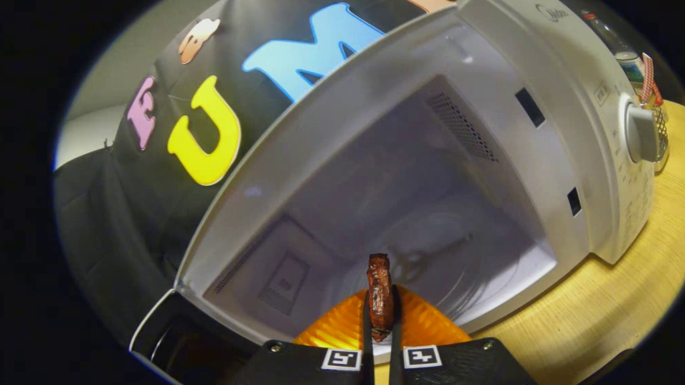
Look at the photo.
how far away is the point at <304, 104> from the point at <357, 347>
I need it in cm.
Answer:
about 11.9cm
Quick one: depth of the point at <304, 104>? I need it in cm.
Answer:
about 9.2cm
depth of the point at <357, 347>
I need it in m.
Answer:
about 0.068m
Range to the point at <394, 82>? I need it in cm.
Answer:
about 8.2cm
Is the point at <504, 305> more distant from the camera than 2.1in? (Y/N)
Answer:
Y
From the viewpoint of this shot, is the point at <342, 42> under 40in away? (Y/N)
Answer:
Y
